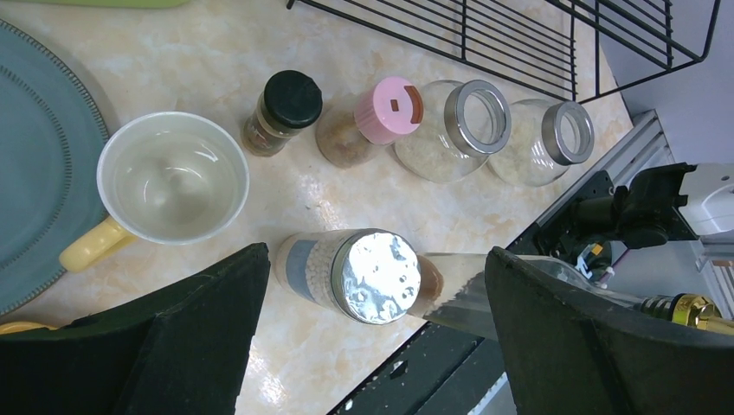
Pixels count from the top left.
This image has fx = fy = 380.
Input: The yellow-handled ceramic cup's position minus the fingertip position, in camera axes x right, y down, z forward, units of centimeters: what is it?
Output: (-16.6, -5.2, 15.8)
